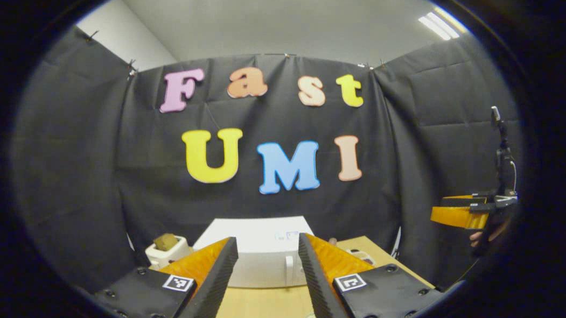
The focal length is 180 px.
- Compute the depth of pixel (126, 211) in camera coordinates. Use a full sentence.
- The camera depth at pixel (126, 211) is 67.5 centimeters.
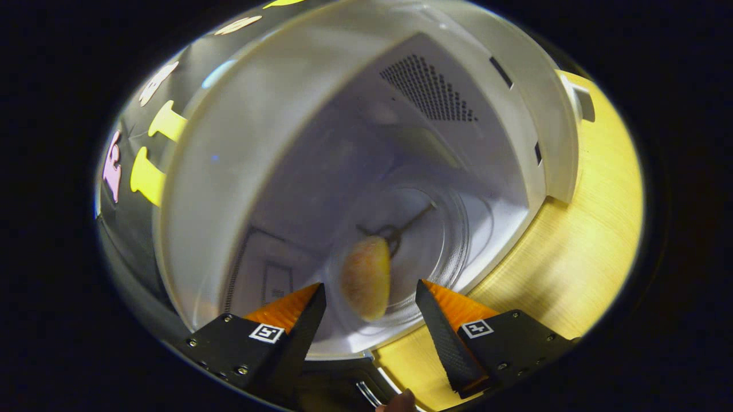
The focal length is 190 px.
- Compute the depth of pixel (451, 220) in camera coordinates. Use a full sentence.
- The camera depth at pixel (451, 220) is 18.0 centimeters.
